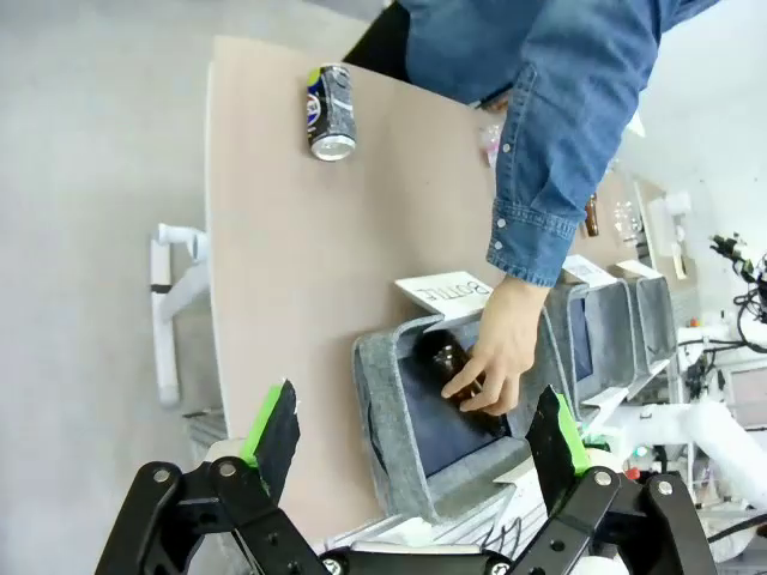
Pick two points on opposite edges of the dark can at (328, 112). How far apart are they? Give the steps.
Actual size ~ 5.6 cm
Endpoints: (307, 115), (353, 110)
Size in pixels = sqrt((353 - 307)**2 + (115 - 110)**2) = 46 px
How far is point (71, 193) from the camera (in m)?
1.015
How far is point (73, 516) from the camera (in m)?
0.860
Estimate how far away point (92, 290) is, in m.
1.028
